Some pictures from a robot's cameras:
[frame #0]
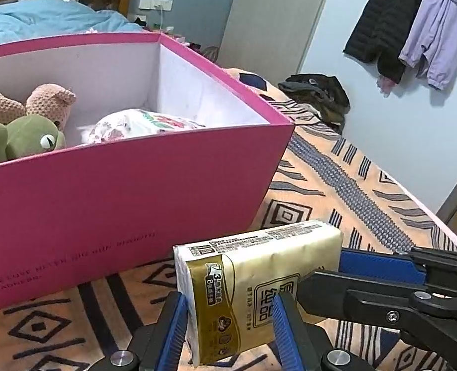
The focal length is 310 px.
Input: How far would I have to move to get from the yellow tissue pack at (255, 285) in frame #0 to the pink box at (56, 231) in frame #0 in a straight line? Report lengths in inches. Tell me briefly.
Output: Roughly 4.2 in in a straight line.
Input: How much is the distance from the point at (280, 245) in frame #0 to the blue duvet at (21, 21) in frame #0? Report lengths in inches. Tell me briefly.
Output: 66.8 in or so.
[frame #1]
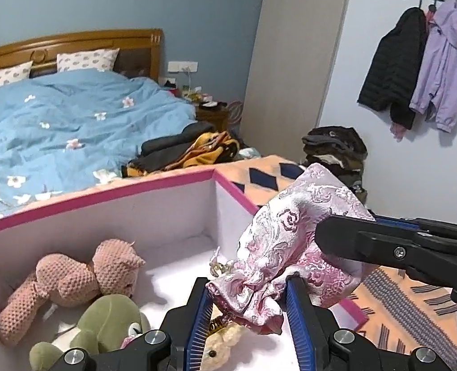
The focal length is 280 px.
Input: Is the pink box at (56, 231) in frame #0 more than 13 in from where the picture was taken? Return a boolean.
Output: false
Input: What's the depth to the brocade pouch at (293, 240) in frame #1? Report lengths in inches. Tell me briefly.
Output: It's about 4.9 in away.
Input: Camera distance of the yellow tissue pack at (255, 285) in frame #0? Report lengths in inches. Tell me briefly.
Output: It's 4.5 in away.
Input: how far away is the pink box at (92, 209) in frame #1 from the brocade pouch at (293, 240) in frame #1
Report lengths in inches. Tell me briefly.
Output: It comes to 8.8 in.
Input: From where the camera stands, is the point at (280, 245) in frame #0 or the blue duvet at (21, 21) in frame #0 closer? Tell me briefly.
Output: It's the point at (280, 245) in frame #0.
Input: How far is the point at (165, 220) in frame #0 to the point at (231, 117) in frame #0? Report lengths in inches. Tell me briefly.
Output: I'd say 4.5 in.
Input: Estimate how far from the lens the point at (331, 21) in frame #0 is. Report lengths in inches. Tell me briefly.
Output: Around 60.9 in.
